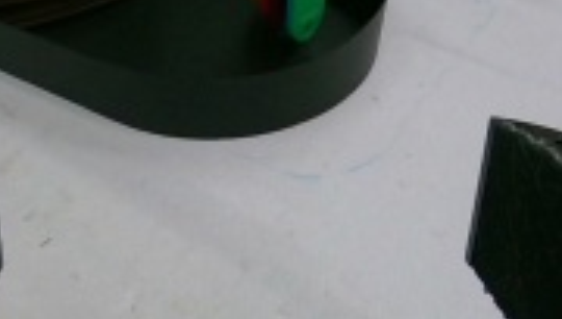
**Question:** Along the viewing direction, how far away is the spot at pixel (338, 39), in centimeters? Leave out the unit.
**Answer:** 32.3

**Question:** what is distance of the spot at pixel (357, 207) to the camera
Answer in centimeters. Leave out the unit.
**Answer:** 24.8

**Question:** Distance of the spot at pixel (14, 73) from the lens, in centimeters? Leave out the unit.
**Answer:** 29.4

